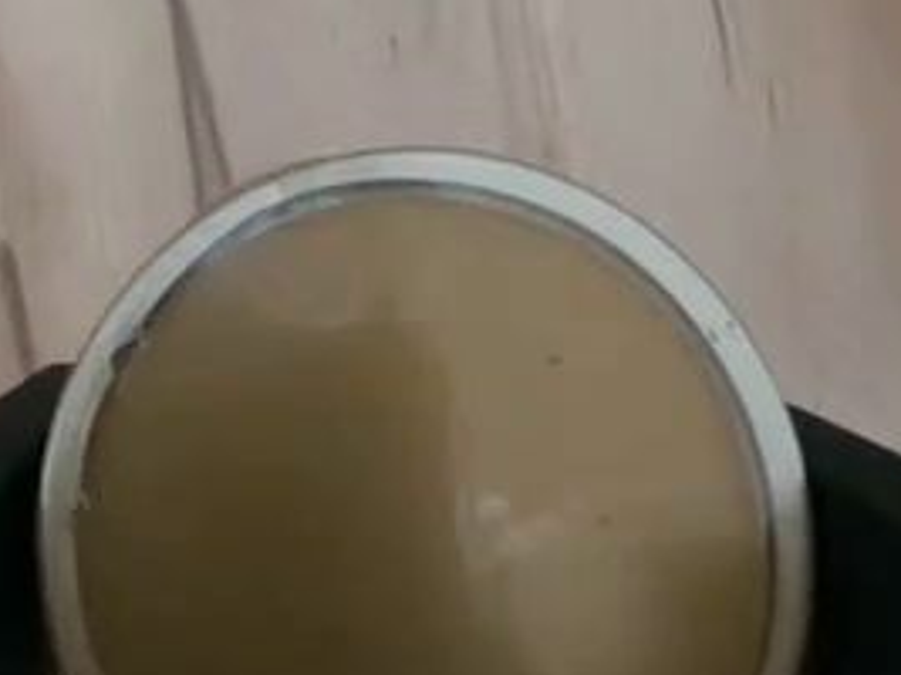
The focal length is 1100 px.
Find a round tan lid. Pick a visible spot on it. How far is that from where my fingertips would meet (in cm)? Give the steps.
Where the fingertips would meet: pixel (405, 422), depth ≈ 10.9 cm
Round tan lid: pixel (420, 504), depth ≈ 8.2 cm
Ahead = object depth - fingertip depth = 8.2 - 10.9 = -2.7 cm
Right of the fingertips ≈ -0.1 cm
Down from the fingertips ≈ 0.2 cm
Straight-line distance = sqrt(ahead^2 + right^2 + down^2) = sqrt((-2.7)^2 + (-0.1)^2 + 0.2^2) = 2.7 cm
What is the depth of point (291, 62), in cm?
20.5
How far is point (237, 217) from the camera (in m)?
0.087
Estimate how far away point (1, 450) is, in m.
0.084
